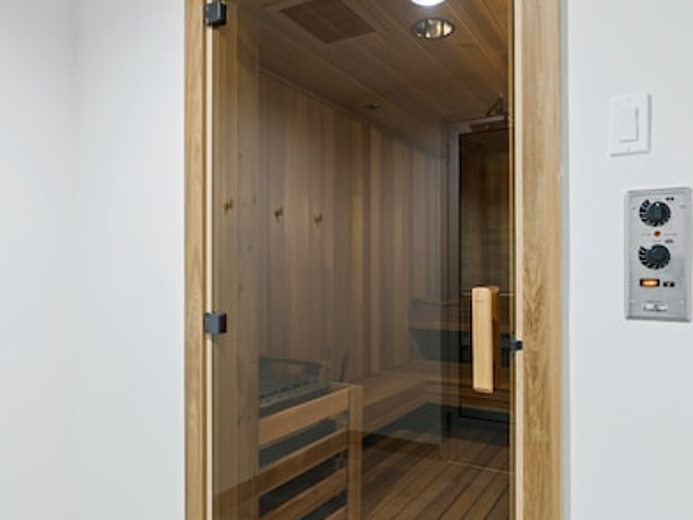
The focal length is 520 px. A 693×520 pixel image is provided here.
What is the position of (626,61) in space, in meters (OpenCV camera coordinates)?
(0.59, -0.42, 1.10)

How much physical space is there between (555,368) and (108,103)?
1813mm

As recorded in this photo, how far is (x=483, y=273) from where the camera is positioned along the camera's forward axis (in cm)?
137

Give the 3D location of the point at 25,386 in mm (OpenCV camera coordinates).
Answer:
(-1175, 471, 1952)

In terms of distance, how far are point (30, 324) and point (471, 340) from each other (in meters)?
1.61

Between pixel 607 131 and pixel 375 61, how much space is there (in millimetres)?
779

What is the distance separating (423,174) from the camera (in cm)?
157

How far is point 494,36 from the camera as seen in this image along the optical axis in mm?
1352

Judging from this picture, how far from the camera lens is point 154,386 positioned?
185 centimetres

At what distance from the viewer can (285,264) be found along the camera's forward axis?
1.76m

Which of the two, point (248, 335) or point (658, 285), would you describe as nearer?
point (658, 285)

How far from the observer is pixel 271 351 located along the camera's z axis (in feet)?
5.88

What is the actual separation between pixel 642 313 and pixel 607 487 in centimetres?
39

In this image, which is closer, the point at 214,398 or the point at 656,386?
the point at 656,386

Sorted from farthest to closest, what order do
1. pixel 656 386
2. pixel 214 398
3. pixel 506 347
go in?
pixel 214 398 → pixel 506 347 → pixel 656 386

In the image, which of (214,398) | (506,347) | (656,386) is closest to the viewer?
(656,386)

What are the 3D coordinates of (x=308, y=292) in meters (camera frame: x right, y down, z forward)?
(-0.12, 0.11, 1.74)

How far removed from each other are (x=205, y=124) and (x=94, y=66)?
656 millimetres

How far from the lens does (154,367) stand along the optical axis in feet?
6.07

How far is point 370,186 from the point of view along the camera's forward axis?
1656mm

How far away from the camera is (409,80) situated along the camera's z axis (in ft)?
5.20

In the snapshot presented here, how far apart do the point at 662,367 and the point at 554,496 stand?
37 centimetres

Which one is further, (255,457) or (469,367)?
(255,457)
